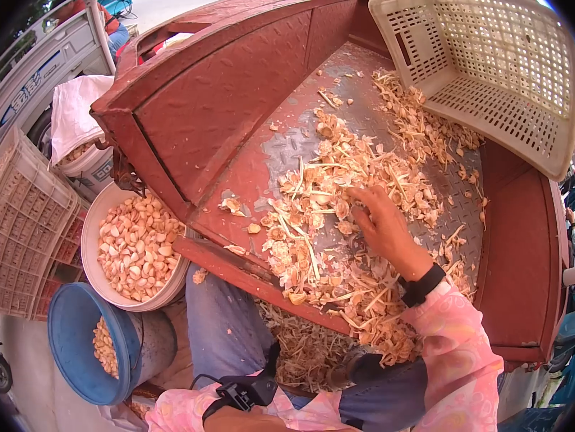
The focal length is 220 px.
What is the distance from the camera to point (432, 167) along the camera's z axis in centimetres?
46.1

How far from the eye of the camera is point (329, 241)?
0.357 metres

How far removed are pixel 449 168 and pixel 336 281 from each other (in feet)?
1.485

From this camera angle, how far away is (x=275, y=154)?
1.310 ft

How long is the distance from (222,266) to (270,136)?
0.844 feet

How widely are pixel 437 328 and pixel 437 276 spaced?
0.070 metres

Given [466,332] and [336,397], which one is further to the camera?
[336,397]

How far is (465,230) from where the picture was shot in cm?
40.7

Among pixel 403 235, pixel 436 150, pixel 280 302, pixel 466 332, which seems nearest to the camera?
pixel 466 332

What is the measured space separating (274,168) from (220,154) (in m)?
0.103

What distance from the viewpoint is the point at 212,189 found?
351 mm

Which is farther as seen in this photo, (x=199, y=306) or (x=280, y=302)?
(x=199, y=306)

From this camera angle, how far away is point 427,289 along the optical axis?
23.5 cm

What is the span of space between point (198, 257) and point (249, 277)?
0.264 ft

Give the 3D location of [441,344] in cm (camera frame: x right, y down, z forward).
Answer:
(20.4, 16.8, 20.0)

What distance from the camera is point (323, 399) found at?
0.291 metres

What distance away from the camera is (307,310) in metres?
0.311

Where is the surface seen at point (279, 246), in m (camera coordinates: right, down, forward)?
(-0.013, 0.046, 0.329)

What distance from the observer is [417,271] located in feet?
0.812

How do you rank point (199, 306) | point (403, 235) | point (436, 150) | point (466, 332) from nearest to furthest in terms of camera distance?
point (466, 332)
point (403, 235)
point (199, 306)
point (436, 150)

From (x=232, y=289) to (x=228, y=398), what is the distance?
0.762 feet

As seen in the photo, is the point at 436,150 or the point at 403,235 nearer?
the point at 403,235

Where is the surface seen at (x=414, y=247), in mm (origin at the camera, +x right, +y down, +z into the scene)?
(178, 43, 272)
